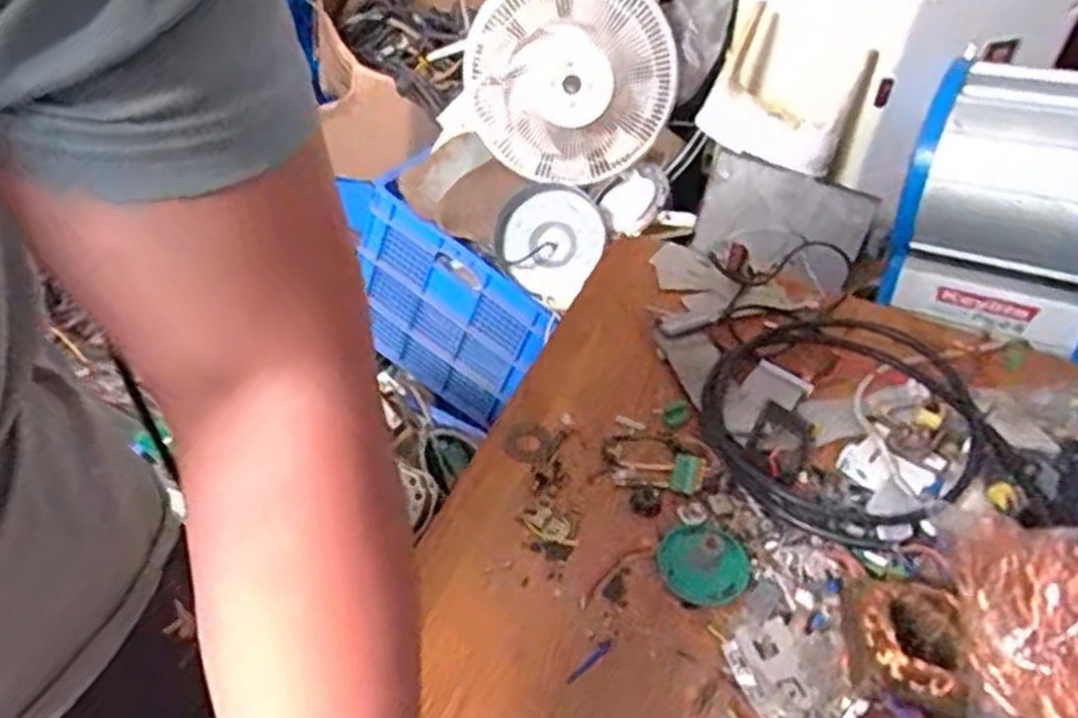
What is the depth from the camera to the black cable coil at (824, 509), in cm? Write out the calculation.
Opposite edges: (702, 439), (1004, 439)
Actual size across the line of sight ≈ 26.3 cm
Size in pixels = 1004 − 702 = 302 px
Focal length ≈ 790 px
Depth = focal length × actual size ÷ size in pixels = 790 × 26.3 ÷ 302 = 68.8 cm
